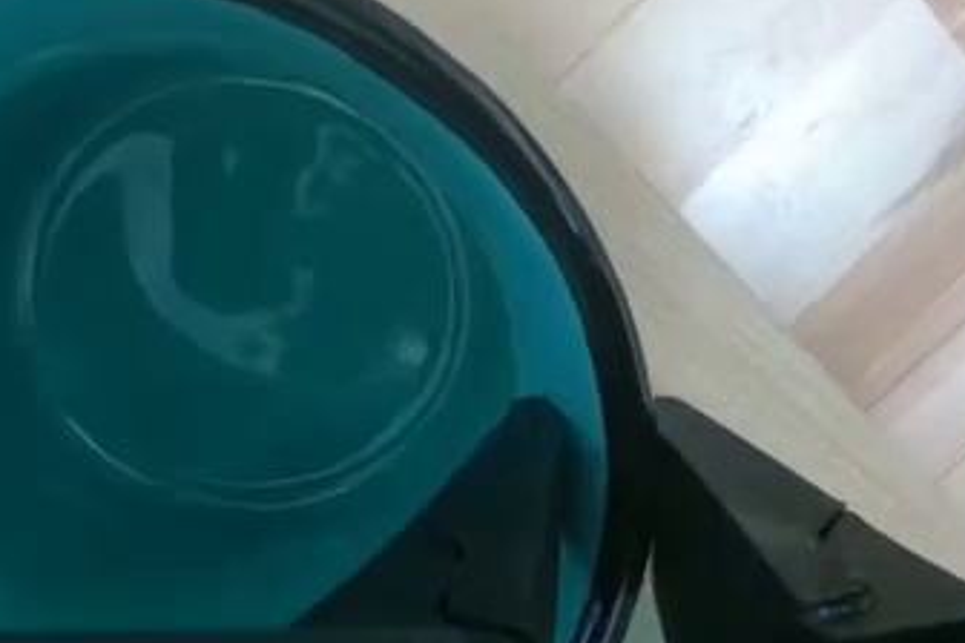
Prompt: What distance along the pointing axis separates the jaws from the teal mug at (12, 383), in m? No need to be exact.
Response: 0.04 m

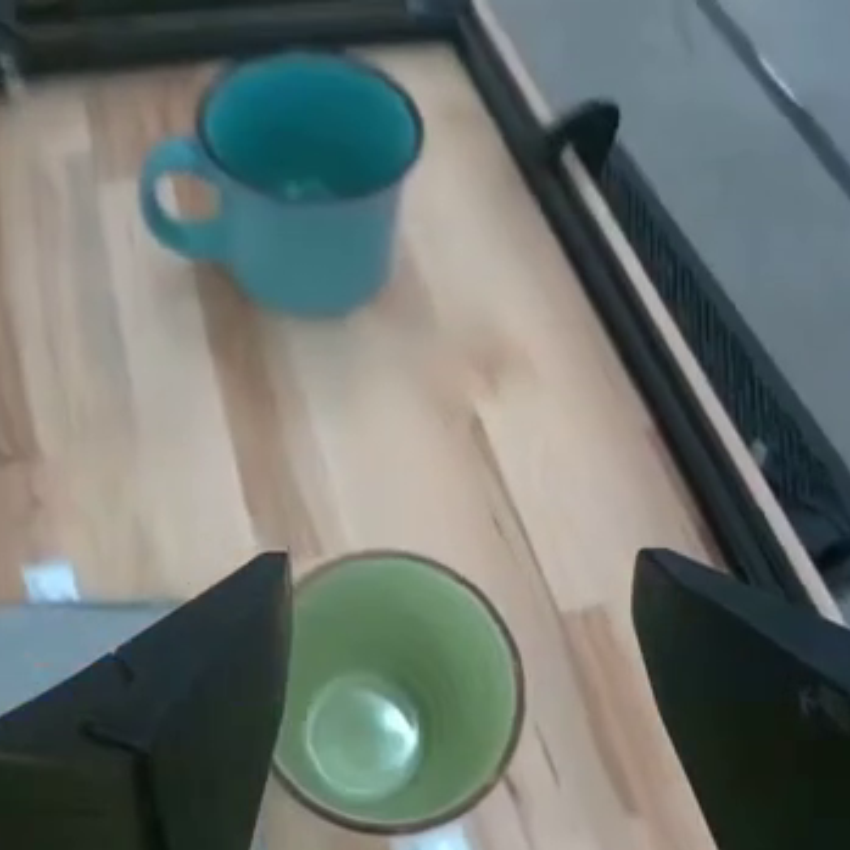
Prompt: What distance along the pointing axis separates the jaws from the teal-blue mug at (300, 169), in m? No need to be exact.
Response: 0.37 m

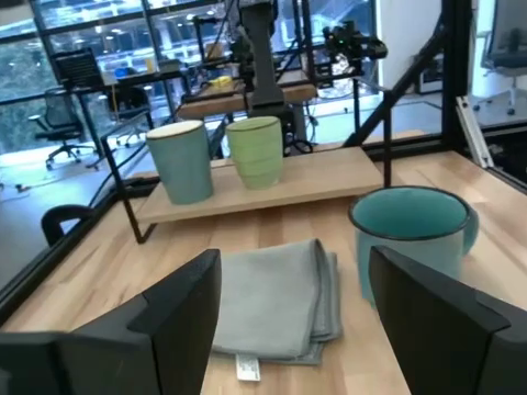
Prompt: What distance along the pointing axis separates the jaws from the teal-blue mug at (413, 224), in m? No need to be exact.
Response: 0.26 m

